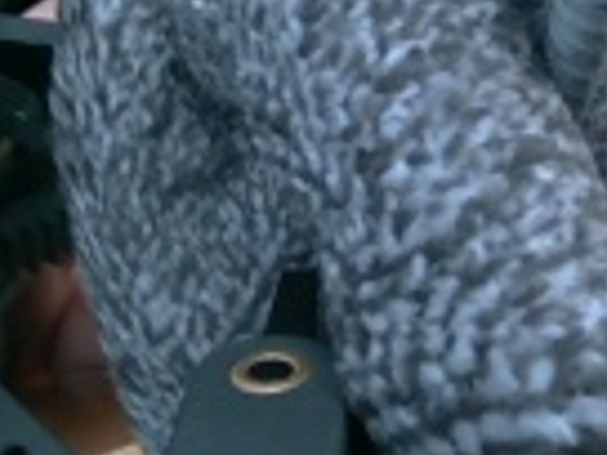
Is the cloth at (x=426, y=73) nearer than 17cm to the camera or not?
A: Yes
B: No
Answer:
A
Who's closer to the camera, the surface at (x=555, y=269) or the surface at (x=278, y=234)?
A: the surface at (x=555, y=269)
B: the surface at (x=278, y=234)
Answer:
A
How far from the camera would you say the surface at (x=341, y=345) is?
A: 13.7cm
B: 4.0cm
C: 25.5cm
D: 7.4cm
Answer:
D
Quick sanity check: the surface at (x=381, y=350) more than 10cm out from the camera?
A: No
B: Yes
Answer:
A
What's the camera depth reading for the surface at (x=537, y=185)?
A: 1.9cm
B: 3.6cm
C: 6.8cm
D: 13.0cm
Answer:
C
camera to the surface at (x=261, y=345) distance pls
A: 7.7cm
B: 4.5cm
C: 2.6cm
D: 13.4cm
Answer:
A
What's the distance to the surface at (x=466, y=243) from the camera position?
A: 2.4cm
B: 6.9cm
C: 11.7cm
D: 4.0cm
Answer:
B
